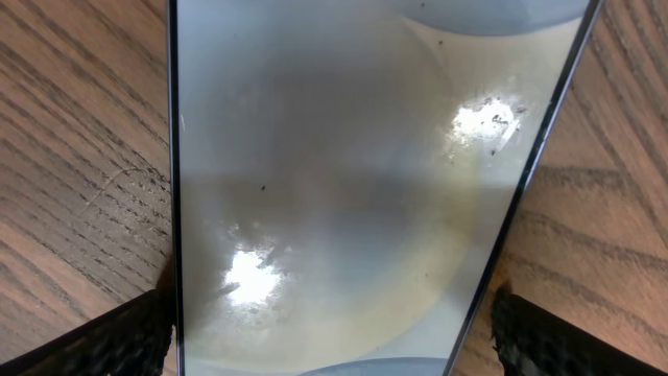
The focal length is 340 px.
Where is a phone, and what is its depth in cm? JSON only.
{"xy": [362, 109], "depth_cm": 7.2}
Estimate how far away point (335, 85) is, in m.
0.070
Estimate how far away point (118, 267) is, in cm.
9.4
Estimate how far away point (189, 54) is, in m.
0.069
